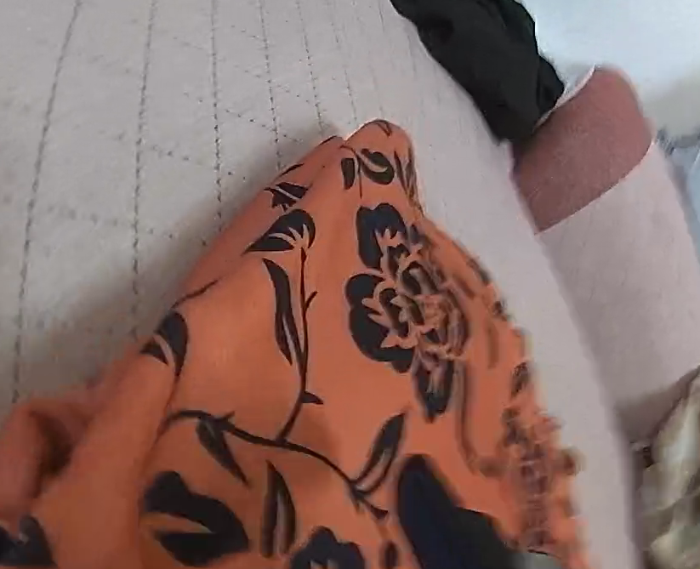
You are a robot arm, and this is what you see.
1. Between the pink bolster located at x=588, y=154 and point x=286, y=281, which is further from where the shot was taken?
The pink bolster located at x=588, y=154.
2. Which one's nearer, point x=128, y=83 or point x=234, y=380?
Point x=234, y=380.
3. What depth would a depth sensor at the camera report for point x=169, y=120? Roughly is fine. Spell it out.
Seventeen centimetres.
4. point x=191, y=115 or point x=213, y=526 nearer to camera
Point x=213, y=526.
5. distance camera point x=158, y=240
Roughly is fine. Spell it out.
Fifteen centimetres.
